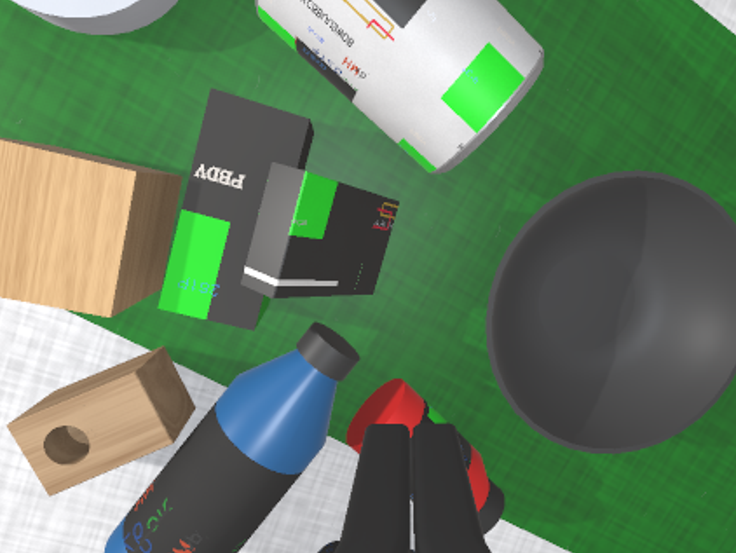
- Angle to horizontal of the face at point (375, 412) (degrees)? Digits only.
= 90
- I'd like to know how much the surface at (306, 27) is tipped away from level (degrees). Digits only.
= 57
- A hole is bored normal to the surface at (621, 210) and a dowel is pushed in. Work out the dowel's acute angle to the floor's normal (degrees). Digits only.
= 45
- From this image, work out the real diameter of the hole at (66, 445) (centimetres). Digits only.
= 1.9
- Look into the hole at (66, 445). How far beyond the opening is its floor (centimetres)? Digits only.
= 2.0
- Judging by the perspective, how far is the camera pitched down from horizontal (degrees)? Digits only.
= 79
